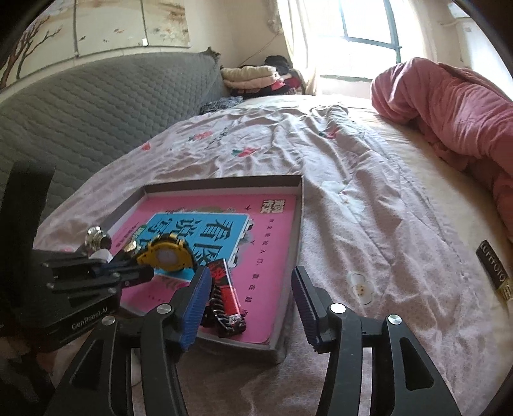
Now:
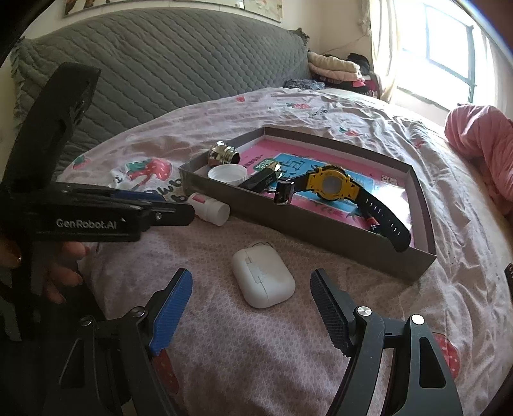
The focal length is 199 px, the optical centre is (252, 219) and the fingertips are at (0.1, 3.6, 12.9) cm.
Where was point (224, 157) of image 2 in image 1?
[95, 244]
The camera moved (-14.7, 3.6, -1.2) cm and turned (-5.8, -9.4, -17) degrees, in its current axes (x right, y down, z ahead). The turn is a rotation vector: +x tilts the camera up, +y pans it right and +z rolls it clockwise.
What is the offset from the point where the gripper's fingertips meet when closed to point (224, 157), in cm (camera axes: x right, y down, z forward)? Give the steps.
In image 1: (95, 244)
Lens distortion: too large to triangulate
Depth: about 26.3 cm
Right of the camera: about -4.0 cm
Down from the camera: about -8.6 cm
Offset = (right, down, depth) - fingertips = (-4.0, -8.6, 26.3) - (0.1, 3.6, 12.9) = (-4.1, -12.2, 13.4) cm
Between the fingers? no
